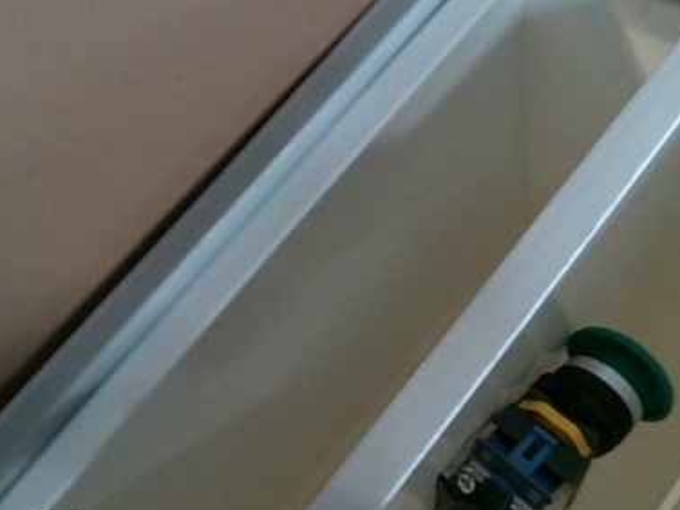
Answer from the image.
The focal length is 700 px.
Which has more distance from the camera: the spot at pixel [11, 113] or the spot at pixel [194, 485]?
The spot at pixel [194, 485].
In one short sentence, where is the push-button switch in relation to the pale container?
The switch is inside one of the container's compartments.
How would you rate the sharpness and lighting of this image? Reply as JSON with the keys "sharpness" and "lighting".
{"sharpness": "slightly soft", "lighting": "dim with soft shadows"}
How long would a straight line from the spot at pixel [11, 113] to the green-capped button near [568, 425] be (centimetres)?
18.4 cm.
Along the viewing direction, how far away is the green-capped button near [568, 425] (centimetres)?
22.6 cm.
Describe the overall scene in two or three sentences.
The photo looks down at a pale, open container with light-coloured dividing walls running diagonally across the view. A push-button switch with a green mushroom-shaped cap and a black, blue and yellow body lies at the lower right. A plain brownish surface fills the upper left.
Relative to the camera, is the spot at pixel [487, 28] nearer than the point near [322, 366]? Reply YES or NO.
YES.
